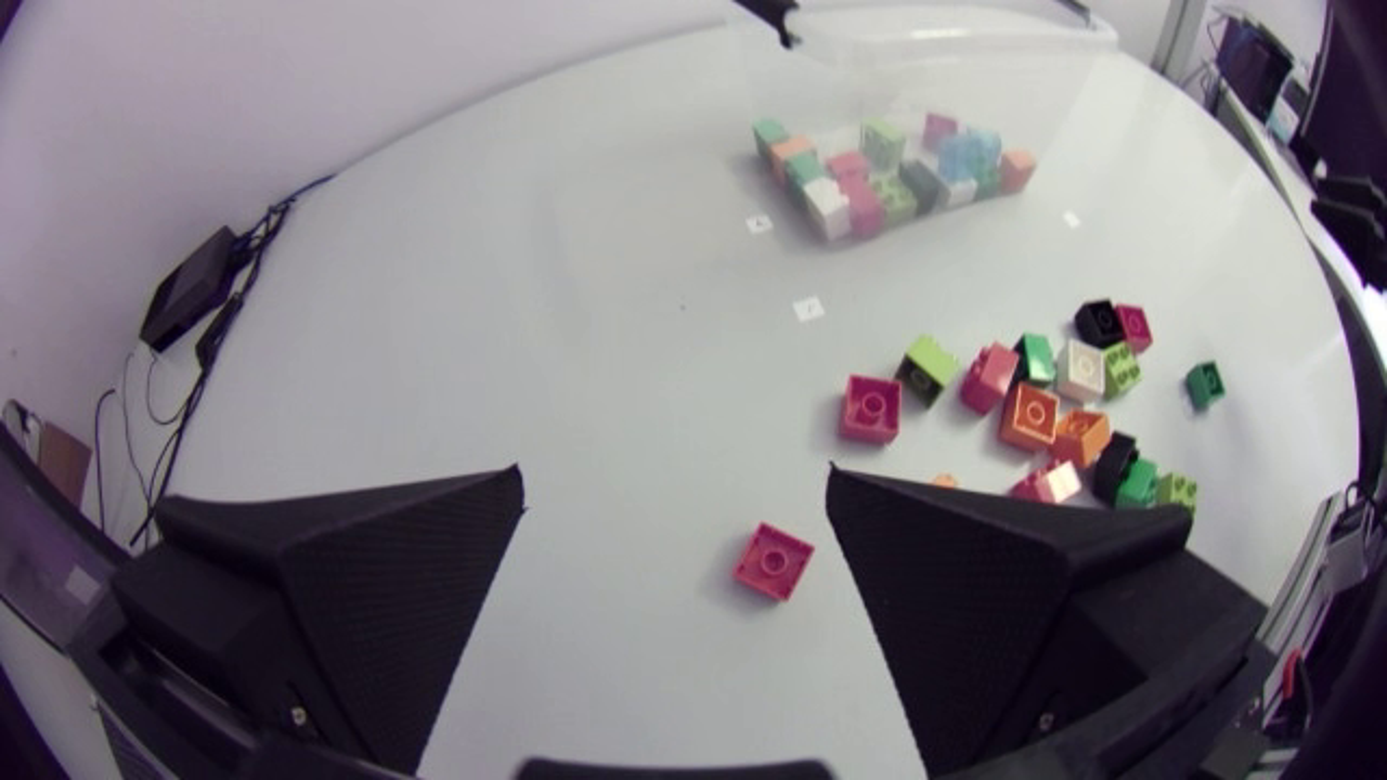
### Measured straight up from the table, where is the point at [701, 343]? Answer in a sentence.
It's 0.0cm up.

